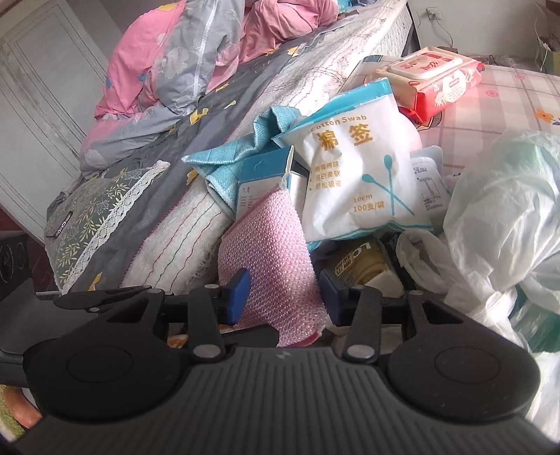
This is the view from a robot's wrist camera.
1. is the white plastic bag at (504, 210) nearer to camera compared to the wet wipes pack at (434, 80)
yes
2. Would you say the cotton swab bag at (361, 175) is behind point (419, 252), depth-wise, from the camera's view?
yes
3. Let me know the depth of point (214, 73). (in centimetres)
74.8 cm
